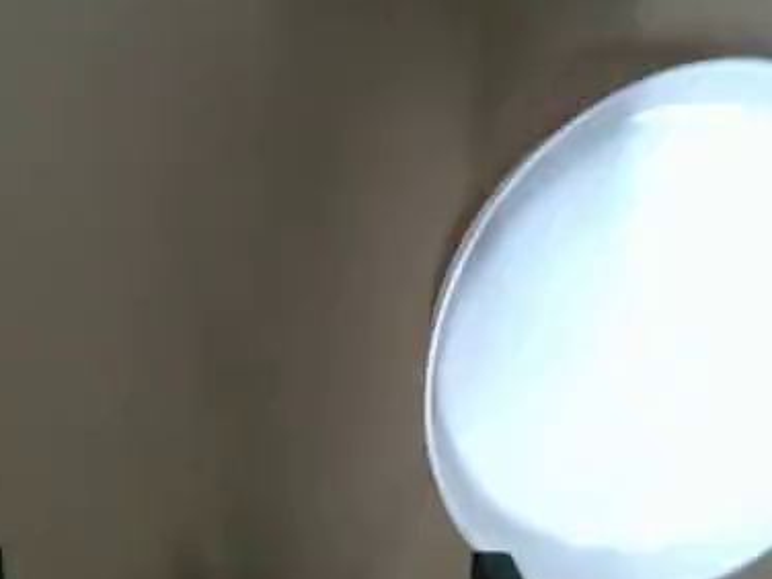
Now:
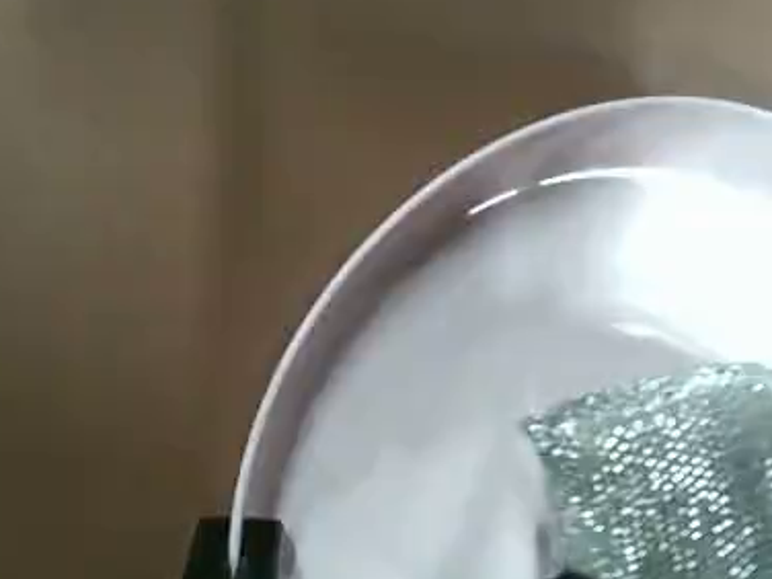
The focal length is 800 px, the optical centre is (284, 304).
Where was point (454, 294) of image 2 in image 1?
[583, 151]
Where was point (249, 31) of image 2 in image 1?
out of view
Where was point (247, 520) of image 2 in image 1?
on the gripper
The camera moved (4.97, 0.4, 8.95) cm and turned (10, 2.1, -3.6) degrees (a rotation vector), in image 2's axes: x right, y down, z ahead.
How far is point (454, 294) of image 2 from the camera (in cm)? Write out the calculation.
Same point in image 1: (583, 151)
Lens distortion: small
Without the rotation = (583, 151) rotated by (-10, -2.1, 3.6) degrees = (550, 311)
Parallax in x = 550 − 454 = 96 px
Pixels from centre = 550 − 284 = 266 px
Depth = (focal length × move right − pixels from centre × move ahead) / parallax = (800 × 4.97 − 266 × 8.95) / 96 = (3976 − 2380.7) / 96 = 1595.3 / 96 = 16.6 cm
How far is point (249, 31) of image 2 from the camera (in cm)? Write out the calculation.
Same point in image 1: out of view, so can't triangulate
Estimated depth ≈ 14.8 cm
